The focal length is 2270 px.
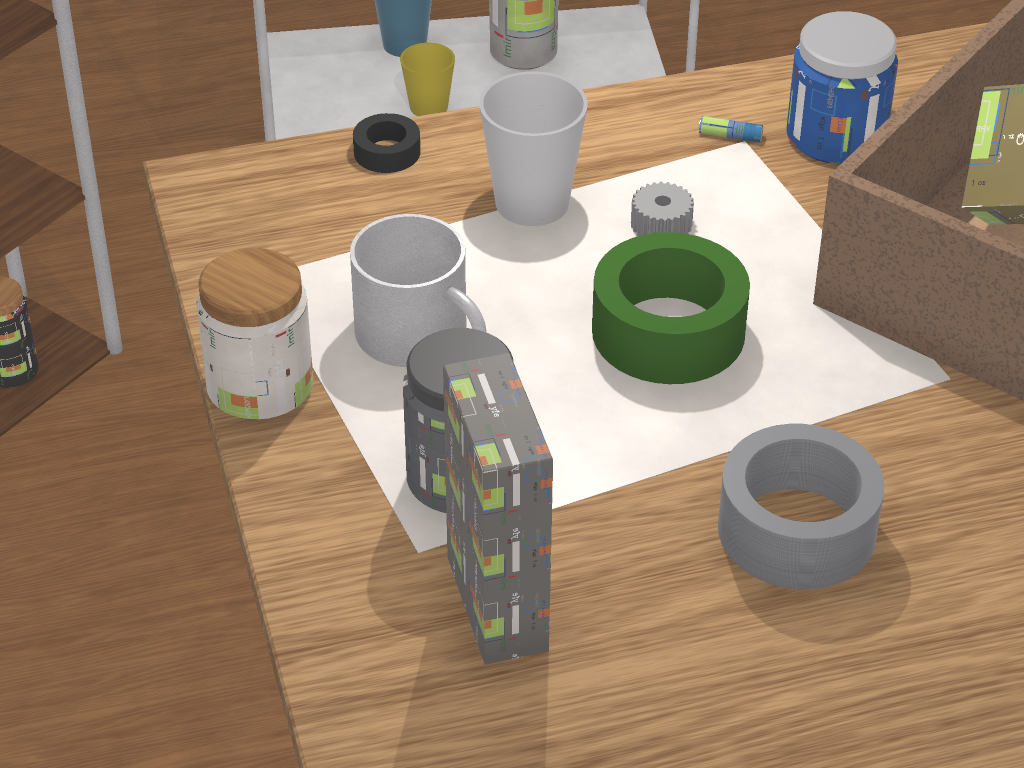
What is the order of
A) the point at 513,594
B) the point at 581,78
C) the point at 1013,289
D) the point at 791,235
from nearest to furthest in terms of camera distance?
the point at 513,594
the point at 1013,289
the point at 791,235
the point at 581,78

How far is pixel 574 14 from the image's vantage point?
3.054 m

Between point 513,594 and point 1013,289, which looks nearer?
point 513,594

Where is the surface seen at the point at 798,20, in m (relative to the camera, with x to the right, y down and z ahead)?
(0.454, -0.577, 3.594)

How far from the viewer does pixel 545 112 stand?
5.706 ft

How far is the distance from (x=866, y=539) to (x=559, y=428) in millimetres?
237

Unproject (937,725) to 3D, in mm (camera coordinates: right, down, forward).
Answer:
(261, 209, 1389)

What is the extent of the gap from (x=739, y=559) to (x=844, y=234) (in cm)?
27.4

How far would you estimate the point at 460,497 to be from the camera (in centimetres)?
139.6

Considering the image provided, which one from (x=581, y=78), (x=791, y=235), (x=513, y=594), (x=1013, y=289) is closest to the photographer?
(x=513, y=594)

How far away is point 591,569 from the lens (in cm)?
148.2

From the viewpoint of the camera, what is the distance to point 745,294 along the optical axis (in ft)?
5.276

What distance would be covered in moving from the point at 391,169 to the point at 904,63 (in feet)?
1.475

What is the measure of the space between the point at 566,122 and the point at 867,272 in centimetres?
26.8

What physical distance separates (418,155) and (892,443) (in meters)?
0.465

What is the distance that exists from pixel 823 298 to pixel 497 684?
0.427 m

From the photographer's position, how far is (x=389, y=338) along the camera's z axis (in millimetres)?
1606

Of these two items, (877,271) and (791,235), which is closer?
(877,271)

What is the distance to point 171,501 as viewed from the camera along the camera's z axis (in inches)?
111.04

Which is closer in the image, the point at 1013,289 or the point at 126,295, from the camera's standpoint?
the point at 1013,289

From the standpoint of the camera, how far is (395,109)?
9.503 ft

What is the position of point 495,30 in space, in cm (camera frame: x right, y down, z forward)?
(-2.1, -45.8, 293.6)

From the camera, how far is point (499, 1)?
9.507 feet
